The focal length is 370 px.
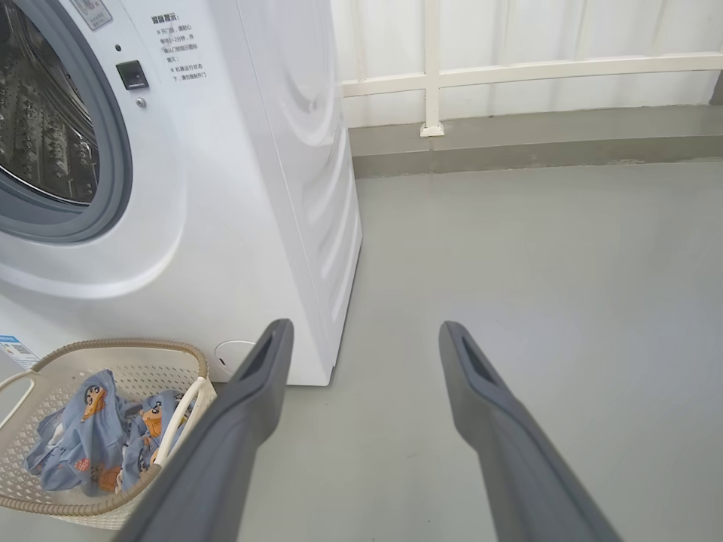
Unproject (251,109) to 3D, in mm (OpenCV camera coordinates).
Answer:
(-98, -146, 336)

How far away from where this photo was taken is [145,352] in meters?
0.529

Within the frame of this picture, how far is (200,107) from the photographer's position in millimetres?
318

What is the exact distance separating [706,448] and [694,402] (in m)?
0.064

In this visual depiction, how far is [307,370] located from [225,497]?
0.480 metres

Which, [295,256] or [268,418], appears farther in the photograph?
[295,256]

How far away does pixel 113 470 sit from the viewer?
46.5 cm

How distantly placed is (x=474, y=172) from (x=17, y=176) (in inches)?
38.60

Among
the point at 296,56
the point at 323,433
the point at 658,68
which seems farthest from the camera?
the point at 658,68

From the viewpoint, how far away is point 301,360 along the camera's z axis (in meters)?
0.521

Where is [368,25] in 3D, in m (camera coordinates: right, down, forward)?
(0.020, -0.667, 1.008)

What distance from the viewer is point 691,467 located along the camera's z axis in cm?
43.2

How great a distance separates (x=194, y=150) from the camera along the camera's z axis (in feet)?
1.124

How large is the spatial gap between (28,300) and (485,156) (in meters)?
1.026

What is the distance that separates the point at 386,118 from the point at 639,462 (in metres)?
1.051

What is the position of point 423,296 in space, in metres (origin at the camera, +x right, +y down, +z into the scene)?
(0.118, 0.050, 0.712)

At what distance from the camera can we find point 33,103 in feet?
1.798

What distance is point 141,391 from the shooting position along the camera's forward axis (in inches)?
22.39

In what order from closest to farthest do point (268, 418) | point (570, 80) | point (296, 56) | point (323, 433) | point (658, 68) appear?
point (268, 418) < point (296, 56) < point (323, 433) < point (658, 68) < point (570, 80)

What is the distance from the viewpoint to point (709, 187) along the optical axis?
2.814ft

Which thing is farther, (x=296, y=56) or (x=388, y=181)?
(x=388, y=181)

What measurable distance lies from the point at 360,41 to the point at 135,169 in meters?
0.864

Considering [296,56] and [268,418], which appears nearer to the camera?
[268,418]
